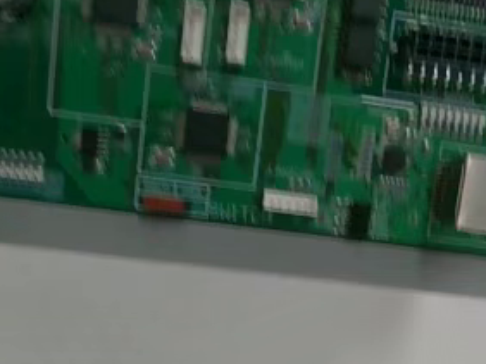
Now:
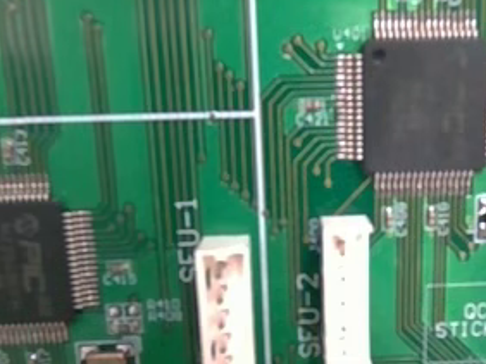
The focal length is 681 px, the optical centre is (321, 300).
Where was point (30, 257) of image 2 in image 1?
[124, 2]
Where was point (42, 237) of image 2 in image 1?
out of view
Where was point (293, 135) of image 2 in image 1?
out of view
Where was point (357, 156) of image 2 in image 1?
out of view
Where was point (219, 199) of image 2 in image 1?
out of view
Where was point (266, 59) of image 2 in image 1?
out of view
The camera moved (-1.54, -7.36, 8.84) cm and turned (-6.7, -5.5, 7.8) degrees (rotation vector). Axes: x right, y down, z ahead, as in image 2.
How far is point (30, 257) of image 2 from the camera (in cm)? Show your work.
Match in image 1: (124, 2)
Lens distortion: small
Corrected for the turn = (124, 2) rotated by (6.7, 5.5, -7.8) degrees = (139, -62)
Disparity in y = -62 − 257 = -319 px
Pixels from centre = -62 − 300 = -362 px
Depth = (focal length × move down − pixels from centre × move ahead) / disparity = (681 × (-7.36) − (-362) × 8.84) / (-319) = (-5012.16 − (-3200.08)) / (-319) = -1812.08 / (-319) = 5.7 cm
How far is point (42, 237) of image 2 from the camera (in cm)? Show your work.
Match in image 1: out of view, so can't triangulate
Depth by eye ≈ 5.4 cm
